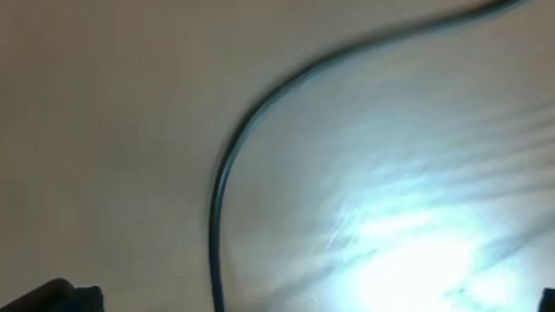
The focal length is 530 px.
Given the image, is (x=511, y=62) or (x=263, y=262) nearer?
(x=511, y=62)

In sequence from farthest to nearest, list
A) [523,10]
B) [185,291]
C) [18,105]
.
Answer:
[185,291]
[18,105]
[523,10]

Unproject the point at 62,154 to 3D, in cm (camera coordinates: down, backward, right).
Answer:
(-0.1, -23.1, -8.9)

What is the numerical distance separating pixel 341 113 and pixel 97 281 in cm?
13.5

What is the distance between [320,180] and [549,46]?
10.8 centimetres

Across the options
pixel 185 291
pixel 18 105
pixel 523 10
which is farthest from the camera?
pixel 185 291

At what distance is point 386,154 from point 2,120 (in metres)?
0.160

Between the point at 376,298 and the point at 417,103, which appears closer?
the point at 417,103

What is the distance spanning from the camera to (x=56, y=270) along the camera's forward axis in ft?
0.821

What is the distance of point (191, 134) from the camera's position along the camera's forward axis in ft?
0.735

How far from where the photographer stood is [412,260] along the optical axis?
236mm

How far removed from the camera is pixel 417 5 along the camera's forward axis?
0.200m

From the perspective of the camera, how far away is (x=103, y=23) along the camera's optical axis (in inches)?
8.33

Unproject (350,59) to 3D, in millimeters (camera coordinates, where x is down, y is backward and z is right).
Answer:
(-38, -209, 29)

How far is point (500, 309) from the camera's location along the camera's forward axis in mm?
241

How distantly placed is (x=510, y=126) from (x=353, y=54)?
7.2 centimetres

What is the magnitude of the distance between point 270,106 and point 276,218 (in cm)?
5.0

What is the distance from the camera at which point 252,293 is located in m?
0.247

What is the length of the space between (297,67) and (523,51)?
91 millimetres

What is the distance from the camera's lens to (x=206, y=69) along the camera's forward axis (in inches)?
8.44

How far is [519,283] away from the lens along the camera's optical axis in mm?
236

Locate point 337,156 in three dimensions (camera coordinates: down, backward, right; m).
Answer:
(0.000, -0.222, 0.026)
